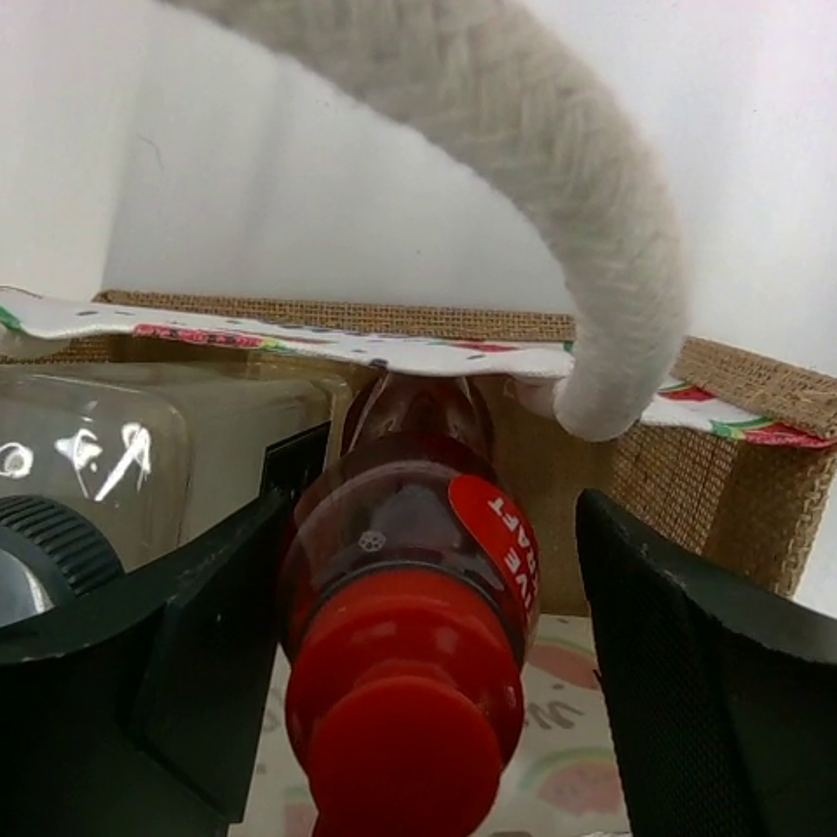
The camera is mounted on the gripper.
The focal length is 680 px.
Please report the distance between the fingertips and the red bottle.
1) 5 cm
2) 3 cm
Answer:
1
